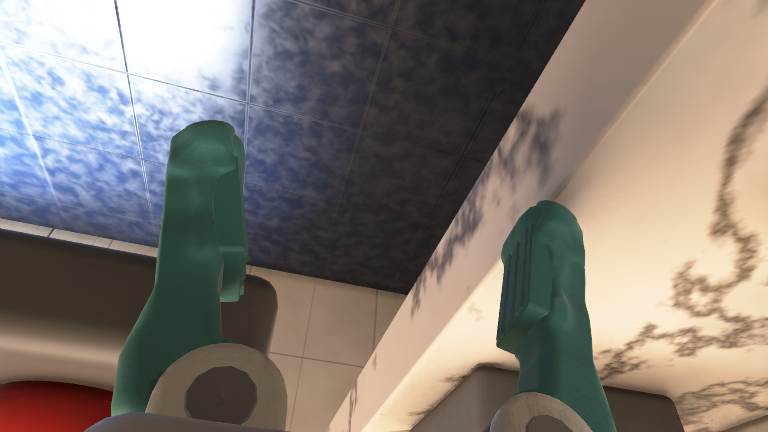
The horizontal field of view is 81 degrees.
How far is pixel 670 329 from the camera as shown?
0.184 meters

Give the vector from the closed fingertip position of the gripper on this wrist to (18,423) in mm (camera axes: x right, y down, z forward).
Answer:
(-111, 69, 14)

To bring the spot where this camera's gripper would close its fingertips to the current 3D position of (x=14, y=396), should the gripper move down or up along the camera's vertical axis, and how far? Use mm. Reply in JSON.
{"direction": "down", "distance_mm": 63}

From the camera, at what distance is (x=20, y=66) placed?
1.136 meters

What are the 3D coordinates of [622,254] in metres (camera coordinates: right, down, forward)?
(0.079, 0.013, 0.149)

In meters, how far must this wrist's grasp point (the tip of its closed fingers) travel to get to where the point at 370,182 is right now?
1.264

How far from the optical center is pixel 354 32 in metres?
1.031

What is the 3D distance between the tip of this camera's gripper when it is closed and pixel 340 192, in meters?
1.307

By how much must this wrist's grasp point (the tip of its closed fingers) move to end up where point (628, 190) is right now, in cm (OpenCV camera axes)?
(6.9, -0.1, 0.5)

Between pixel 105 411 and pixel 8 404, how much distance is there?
0.028m

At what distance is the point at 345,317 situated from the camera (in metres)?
1.707

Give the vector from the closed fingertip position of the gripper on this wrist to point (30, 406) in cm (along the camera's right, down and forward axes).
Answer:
(-11.0, 6.5, 1.8)

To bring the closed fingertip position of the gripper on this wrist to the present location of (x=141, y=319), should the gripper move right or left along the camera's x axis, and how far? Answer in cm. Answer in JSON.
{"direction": "left", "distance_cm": 3.7}

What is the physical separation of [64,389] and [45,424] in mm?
11

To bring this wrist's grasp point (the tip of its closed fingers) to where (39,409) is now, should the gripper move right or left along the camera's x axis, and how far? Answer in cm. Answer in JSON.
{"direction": "left", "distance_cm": 10.7}

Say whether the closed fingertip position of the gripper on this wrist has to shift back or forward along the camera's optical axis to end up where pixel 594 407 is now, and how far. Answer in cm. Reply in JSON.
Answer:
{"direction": "back", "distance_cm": 4.3}

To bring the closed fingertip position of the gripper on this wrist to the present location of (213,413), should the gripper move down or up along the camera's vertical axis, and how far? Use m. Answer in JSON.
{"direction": "down", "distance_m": 0.032}

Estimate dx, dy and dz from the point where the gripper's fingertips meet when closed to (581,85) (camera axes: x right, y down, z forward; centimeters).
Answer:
(5.6, -3.1, 0.6)

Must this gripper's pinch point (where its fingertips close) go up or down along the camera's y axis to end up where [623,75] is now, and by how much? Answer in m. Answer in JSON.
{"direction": "up", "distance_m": 0.028}
